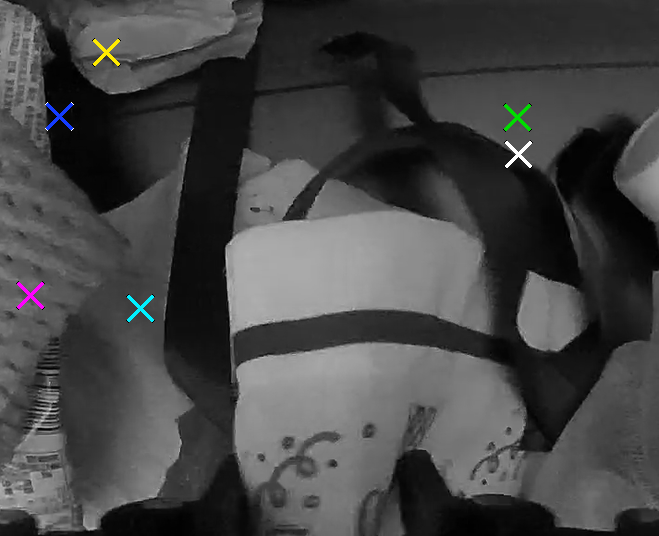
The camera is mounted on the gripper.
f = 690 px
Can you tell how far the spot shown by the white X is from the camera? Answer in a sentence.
It's 21.8 centimetres away.
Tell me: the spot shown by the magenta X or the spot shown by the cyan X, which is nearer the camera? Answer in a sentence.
I'd say the spot shown by the magenta X.
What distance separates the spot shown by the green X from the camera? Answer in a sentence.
The depth is 21.7 centimetres.
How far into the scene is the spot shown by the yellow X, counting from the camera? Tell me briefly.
Approximately 19.0 centimetres.
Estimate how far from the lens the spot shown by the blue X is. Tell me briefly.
20.8 centimetres from the camera.
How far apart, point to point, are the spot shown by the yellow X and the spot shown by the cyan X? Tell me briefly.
7.9 centimetres
